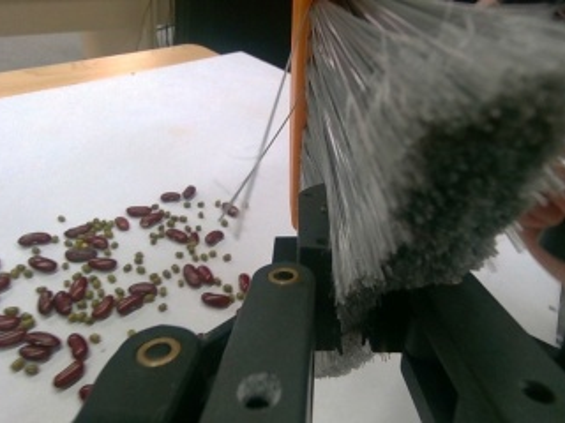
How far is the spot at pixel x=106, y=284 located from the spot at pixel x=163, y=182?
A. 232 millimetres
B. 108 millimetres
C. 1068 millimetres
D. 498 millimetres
B

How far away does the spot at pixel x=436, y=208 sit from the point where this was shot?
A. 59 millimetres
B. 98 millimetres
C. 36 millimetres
A

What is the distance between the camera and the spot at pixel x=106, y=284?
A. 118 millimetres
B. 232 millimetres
B

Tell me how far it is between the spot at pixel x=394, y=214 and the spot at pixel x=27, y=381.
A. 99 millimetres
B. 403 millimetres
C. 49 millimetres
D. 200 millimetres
D

